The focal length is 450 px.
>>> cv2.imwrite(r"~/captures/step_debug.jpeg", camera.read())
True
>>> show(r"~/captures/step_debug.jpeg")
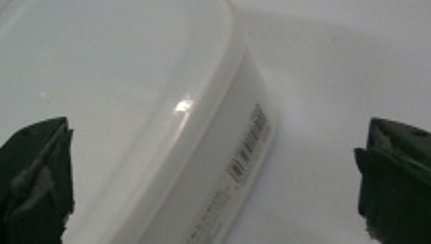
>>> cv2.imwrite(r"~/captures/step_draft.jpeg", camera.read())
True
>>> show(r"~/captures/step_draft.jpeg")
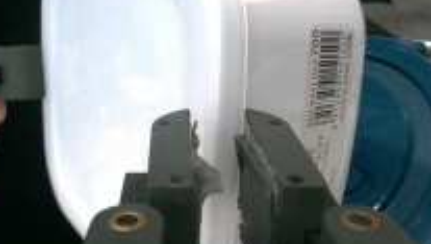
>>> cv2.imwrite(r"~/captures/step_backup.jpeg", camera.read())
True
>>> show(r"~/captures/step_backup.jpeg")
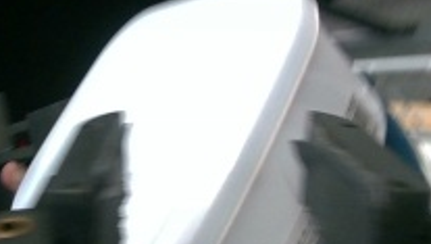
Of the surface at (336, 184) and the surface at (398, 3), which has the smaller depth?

surface at (336, 184)

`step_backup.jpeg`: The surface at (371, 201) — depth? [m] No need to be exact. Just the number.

0.07

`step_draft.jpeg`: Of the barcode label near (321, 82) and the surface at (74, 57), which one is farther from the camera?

surface at (74, 57)

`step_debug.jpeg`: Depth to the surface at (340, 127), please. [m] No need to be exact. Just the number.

0.18

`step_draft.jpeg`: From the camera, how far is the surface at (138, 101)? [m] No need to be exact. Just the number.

0.16

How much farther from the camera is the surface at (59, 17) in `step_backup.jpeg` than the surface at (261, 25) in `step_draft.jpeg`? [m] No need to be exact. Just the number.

1.02

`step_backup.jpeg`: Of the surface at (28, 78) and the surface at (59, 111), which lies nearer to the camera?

surface at (59, 111)

